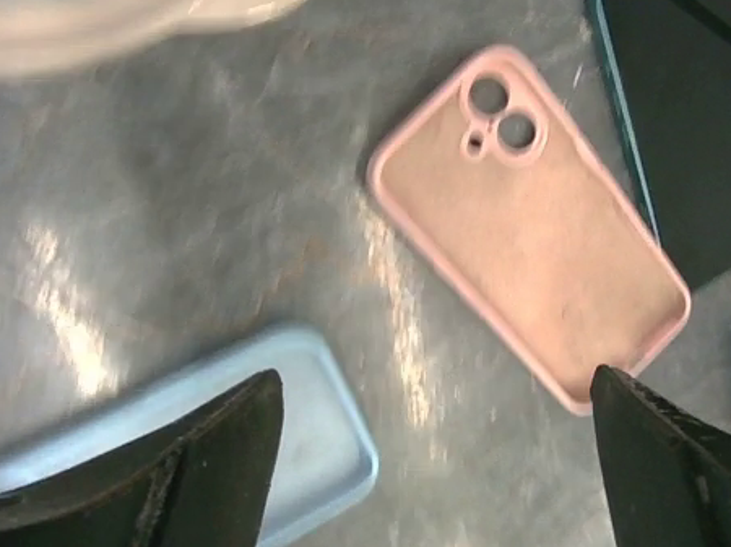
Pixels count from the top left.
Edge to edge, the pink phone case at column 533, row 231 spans 7.9 centimeters.
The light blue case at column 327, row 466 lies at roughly 25.7 centimeters from the camera.
